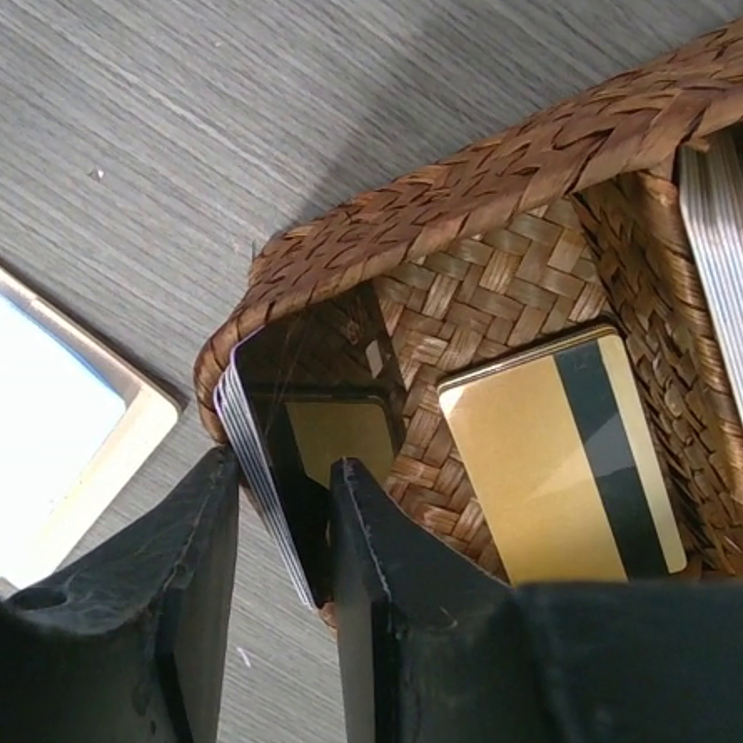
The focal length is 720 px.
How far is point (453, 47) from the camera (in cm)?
18.7
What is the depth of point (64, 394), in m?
0.229
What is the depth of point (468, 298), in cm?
20.9
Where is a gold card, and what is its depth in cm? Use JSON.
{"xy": [561, 454], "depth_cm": 21.5}
